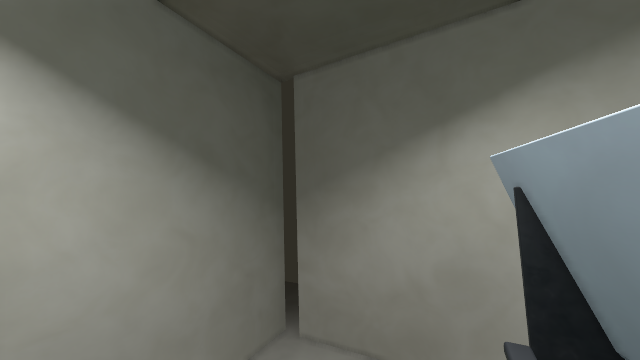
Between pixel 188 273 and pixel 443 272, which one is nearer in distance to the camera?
pixel 188 273

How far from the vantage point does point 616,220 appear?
17.76 inches

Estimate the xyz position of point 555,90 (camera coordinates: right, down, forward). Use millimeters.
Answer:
(1478, -562, 1517)

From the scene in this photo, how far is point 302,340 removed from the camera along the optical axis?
222.9cm

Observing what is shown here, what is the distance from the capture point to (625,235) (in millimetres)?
446

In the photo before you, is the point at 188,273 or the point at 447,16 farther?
the point at 447,16

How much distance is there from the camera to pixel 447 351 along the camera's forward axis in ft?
5.610

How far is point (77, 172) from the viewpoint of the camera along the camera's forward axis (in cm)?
115.5

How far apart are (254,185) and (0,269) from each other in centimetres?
143.6

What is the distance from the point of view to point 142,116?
141.8 cm

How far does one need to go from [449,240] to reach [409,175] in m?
0.549

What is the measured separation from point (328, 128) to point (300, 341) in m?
1.983

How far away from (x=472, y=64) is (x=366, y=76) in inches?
31.25

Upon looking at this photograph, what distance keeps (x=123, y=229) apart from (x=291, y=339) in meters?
1.737

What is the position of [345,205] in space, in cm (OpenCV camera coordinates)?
(22.7, 22.7, 214.8)

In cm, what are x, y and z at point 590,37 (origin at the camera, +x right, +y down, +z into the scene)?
(162.8, -85.8, 145.5)

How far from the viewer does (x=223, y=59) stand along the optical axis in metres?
1.974

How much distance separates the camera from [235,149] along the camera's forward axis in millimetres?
2020

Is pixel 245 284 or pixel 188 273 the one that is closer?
pixel 188 273

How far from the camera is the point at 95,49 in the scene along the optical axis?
1.247 meters

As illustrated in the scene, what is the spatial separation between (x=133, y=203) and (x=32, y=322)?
59.5 cm

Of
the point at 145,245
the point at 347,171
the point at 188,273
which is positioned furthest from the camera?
the point at 347,171

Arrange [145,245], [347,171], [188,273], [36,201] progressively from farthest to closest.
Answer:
[347,171]
[188,273]
[145,245]
[36,201]
